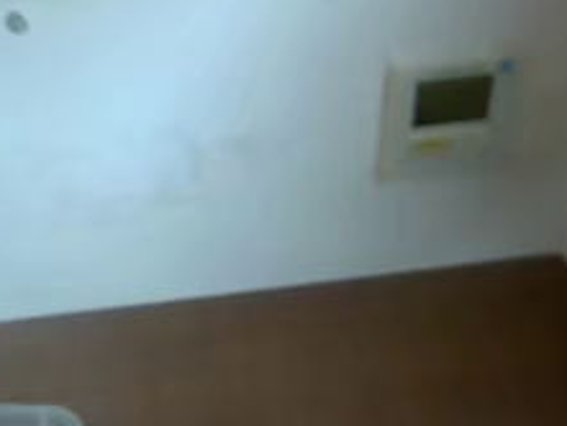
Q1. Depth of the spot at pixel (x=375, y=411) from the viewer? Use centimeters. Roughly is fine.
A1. 80

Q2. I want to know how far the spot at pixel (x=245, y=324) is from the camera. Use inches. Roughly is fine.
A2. 35

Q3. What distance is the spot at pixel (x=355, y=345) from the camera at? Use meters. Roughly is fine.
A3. 0.87

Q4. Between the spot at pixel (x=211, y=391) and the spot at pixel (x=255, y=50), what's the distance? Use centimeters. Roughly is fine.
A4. 32

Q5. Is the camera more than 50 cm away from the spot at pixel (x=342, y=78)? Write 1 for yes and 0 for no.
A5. 1

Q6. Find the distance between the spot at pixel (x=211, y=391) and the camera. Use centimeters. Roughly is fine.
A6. 80

